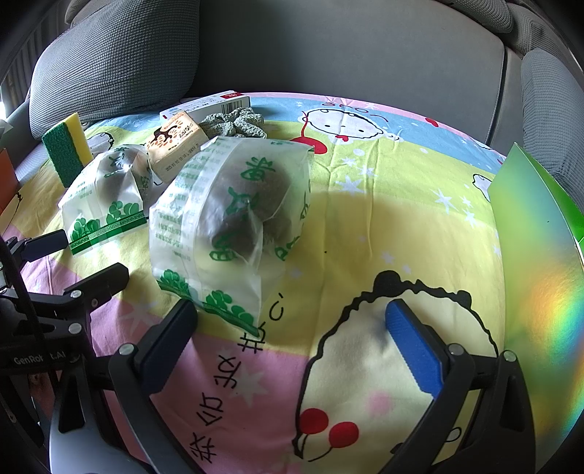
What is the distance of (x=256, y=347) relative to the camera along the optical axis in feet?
0.300

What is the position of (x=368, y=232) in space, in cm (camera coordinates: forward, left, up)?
(13.2, -4.5, 0.4)

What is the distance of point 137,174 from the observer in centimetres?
11.3

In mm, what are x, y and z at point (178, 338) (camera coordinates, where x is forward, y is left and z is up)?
(79, 49, -42)

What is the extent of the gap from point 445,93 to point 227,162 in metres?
0.494

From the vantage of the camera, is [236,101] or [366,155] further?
[236,101]

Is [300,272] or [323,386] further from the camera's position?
[300,272]

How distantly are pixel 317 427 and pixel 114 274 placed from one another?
128mm

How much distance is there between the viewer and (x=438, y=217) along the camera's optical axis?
0.144 m

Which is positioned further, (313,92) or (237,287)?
(313,92)

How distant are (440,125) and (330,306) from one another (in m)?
0.372

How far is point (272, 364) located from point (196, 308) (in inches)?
1.76

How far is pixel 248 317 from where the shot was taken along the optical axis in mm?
85

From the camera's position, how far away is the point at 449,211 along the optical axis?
149 mm

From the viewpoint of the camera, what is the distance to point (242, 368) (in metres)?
0.085

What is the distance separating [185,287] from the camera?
0.088 meters

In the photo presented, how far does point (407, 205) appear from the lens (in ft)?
0.492
